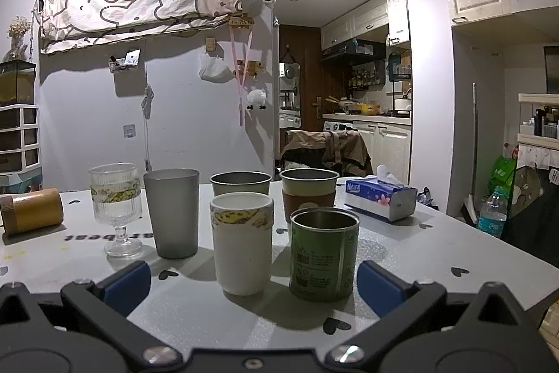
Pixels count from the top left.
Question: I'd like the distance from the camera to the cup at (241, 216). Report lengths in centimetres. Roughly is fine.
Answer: About 29 centimetres.

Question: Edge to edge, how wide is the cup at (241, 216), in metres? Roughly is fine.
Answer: About 0.06 metres.

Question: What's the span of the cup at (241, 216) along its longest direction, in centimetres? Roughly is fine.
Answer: About 11 centimetres.

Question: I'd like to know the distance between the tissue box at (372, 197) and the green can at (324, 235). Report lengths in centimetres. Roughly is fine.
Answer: About 29 centimetres.

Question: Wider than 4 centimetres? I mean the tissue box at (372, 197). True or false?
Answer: True.

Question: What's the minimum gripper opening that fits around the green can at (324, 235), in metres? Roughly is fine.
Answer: About 0.07 metres.

